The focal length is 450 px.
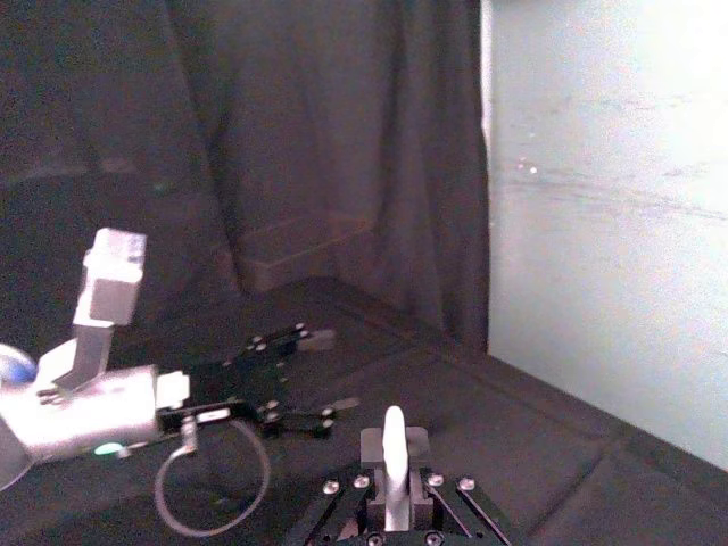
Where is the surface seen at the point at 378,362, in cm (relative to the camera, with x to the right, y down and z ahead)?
(2.0, 11.7, 59.1)

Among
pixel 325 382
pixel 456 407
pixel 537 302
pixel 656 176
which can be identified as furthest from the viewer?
pixel 537 302

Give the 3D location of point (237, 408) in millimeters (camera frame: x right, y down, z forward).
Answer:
(-99, 107, 352)

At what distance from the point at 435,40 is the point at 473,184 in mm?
261

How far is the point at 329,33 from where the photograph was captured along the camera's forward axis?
0.73 m

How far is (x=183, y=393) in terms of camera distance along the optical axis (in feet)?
1.14

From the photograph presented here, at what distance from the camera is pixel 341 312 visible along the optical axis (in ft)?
2.42

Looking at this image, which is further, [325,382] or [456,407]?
[325,382]

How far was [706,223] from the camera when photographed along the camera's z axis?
0.60 m

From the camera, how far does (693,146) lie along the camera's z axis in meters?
0.59

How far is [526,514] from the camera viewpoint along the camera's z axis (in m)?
0.37

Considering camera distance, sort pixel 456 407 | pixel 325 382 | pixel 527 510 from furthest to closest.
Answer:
pixel 325 382 > pixel 456 407 > pixel 527 510

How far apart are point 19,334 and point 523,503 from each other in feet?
2.43

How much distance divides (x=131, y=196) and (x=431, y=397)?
53.9cm

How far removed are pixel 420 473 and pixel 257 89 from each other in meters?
0.72

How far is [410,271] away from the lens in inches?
36.57

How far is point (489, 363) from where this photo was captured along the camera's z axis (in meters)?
0.56

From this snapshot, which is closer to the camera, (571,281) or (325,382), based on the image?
(325,382)

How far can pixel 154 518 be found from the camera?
0.40m

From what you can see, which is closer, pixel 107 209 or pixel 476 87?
pixel 107 209

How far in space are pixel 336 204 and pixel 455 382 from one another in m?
0.44

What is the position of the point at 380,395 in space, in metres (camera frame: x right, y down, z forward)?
(0.020, 0.143, 0.528)

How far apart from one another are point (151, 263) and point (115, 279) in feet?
1.76
